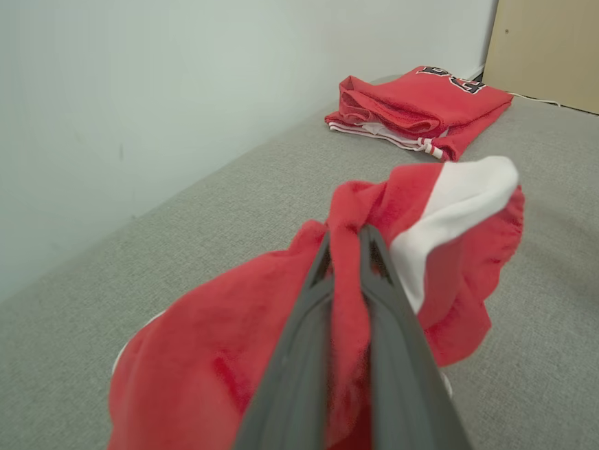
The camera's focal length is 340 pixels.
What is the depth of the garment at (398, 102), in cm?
41.8
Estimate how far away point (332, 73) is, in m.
0.65
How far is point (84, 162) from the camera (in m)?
0.38
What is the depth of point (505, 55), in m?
1.08
